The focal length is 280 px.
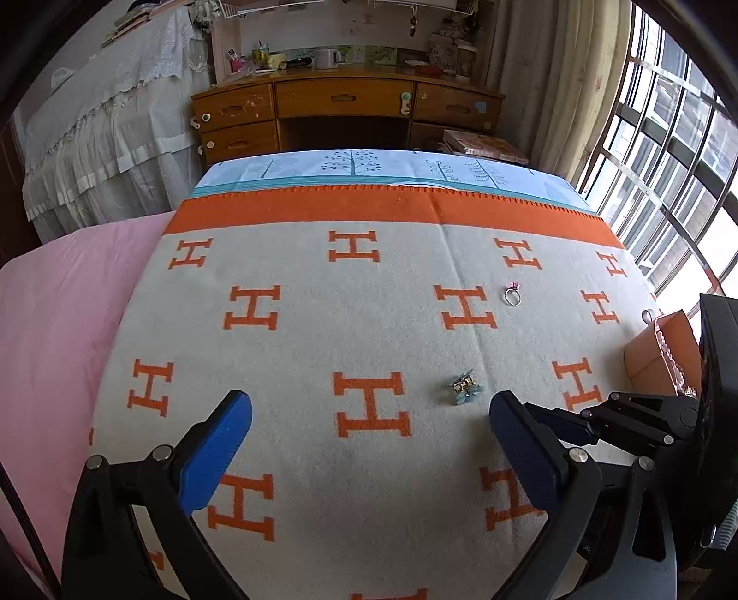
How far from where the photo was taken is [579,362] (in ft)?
0.643

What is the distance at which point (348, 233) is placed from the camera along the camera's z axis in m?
0.272

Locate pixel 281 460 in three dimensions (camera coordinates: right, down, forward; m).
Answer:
(-0.053, 0.091, 0.153)

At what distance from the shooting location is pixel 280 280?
0.235m

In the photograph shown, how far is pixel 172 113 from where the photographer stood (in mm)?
712

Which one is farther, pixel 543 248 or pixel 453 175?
pixel 453 175

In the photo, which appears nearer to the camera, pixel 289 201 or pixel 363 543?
pixel 363 543

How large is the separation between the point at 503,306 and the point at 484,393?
84 mm

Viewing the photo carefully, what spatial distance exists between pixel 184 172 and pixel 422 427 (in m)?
1.310

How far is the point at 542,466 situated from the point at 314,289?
203 millimetres

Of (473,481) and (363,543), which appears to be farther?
(473,481)

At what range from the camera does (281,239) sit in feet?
0.872

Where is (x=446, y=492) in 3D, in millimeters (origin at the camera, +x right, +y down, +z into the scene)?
(48, 110, 144)

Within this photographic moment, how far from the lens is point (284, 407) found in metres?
0.173

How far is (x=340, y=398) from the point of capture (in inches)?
7.06

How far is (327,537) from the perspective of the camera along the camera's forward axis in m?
0.127

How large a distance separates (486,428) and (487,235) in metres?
0.205
